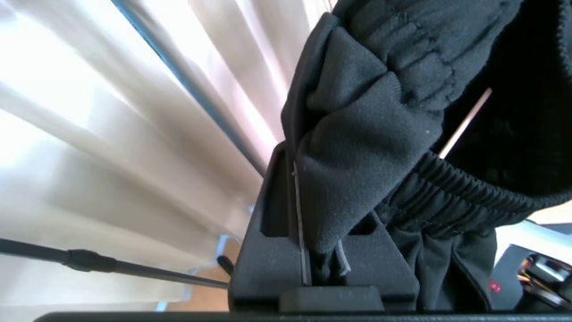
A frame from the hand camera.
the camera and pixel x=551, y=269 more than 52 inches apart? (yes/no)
no
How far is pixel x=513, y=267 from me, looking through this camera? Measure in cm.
80.7 centimetres
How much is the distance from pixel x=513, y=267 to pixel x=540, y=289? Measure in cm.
8.4 centimetres
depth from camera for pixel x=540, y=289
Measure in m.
0.796 metres
